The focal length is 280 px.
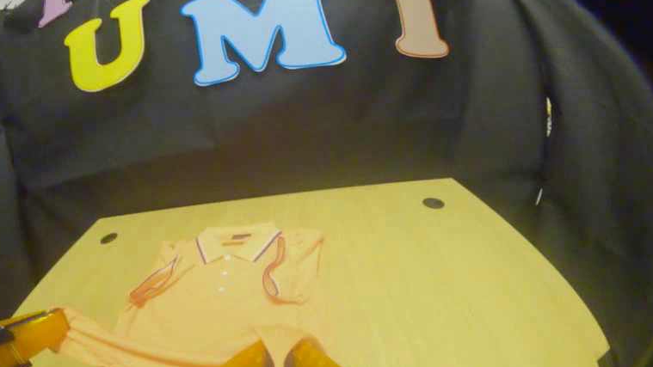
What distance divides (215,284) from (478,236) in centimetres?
51.7

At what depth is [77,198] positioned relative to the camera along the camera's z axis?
0.615 metres

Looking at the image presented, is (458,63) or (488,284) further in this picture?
(458,63)

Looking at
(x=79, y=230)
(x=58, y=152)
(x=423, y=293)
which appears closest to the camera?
(x=423, y=293)

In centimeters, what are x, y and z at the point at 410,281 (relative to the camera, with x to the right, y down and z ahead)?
(14.0, 16.8, 39.8)

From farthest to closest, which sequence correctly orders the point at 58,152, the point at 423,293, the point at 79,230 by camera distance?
1. the point at 79,230
2. the point at 58,152
3. the point at 423,293

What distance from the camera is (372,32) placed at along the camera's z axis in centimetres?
54.5

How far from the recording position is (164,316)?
0.316 m

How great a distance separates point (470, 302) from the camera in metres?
0.339

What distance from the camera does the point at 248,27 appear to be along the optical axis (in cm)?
51.5

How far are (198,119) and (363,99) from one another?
1.289 ft

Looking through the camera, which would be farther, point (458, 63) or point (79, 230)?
point (79, 230)

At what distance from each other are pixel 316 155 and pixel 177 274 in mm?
445

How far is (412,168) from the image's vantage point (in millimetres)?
741

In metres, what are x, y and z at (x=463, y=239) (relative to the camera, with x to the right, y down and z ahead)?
(0.279, 0.112, 0.494)

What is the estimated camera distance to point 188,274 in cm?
41.6

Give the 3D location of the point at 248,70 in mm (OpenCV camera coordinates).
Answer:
(-162, -298, 563)

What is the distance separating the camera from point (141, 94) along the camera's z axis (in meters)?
0.542

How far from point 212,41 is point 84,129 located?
1.481ft

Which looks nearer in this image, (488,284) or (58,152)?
(488,284)

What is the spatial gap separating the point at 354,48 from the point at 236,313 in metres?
0.641

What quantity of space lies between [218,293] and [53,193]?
79.1 centimetres

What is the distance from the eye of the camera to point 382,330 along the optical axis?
1.013 feet
